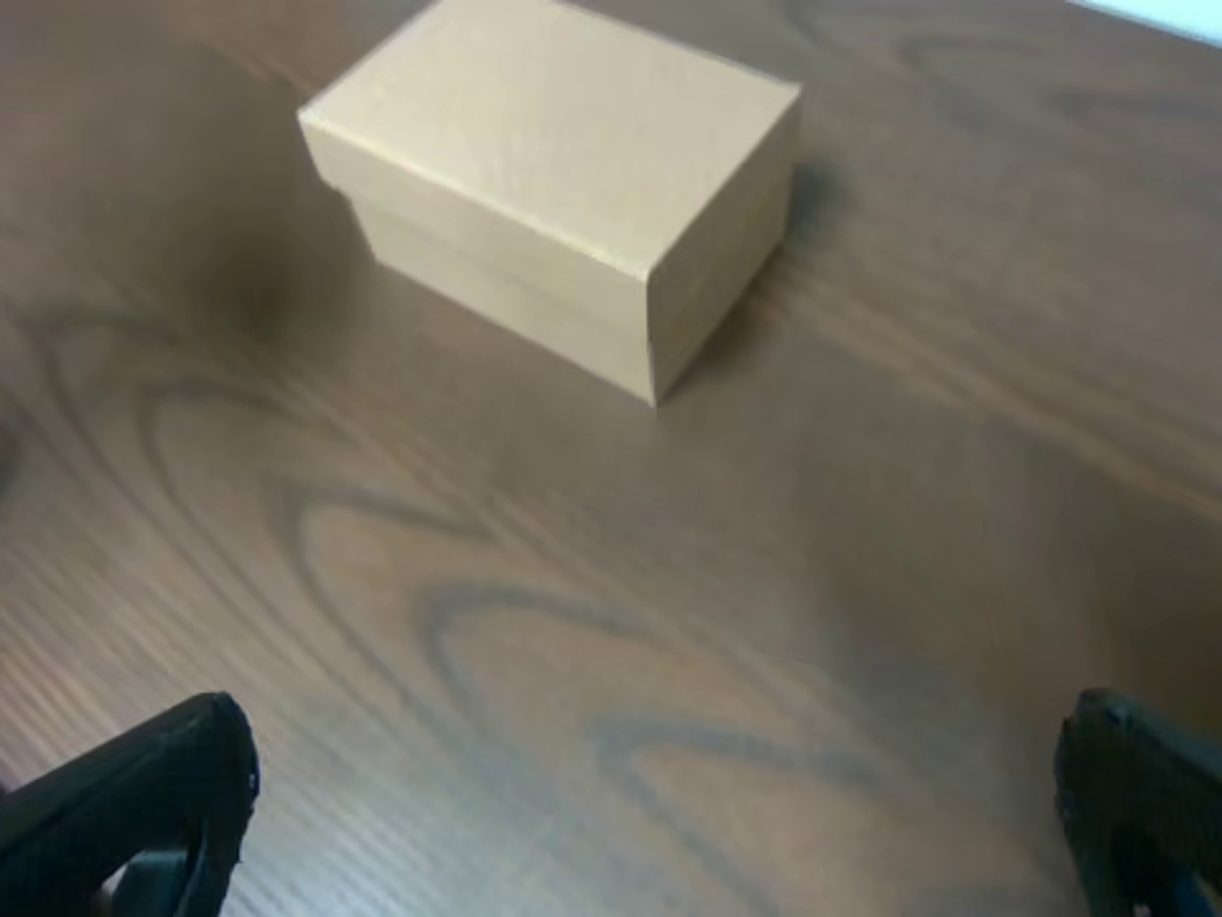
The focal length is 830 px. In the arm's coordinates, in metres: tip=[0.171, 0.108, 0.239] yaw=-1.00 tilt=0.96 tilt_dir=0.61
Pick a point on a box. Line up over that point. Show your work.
Box: at (551, 151)
Spot straight below the gripper: (688, 881)
Error right in the image ≈ -0.053 m
Error up in the image ≈ 0.279 m
Image right, in the arm's axes = (cos(yaw), sin(yaw)) = (cos(-1.00), sin(-1.00)) = (0.540, -0.841)
Image up, in the arm's axes = (-sin(yaw), cos(yaw)) = (0.841, 0.540)
Move = error right * image right + error up * image up = -0.053 * (0.540, -0.841) + 0.279 * (0.841, 0.540) = (0.206, 0.195) m
New position = tip + move = (0.171, 0.108) + (0.206, 0.195) = (0.377, 0.303) m
Distance to move = sqrt(0.206^2 + 0.195^2) = 0.284 m
Already lined up (within 0.02 m)? 0.284 >= 0.02, so no
